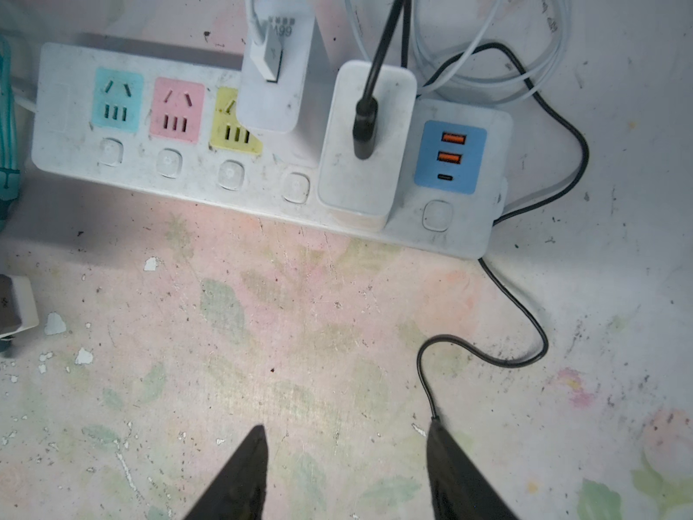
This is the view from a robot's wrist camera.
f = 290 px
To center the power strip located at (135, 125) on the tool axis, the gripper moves 5.3 in left and 3.2 in up.
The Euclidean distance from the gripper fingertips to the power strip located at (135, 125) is 8.4 in.
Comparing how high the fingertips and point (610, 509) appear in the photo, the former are higher.
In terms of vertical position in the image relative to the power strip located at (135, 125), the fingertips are further down.
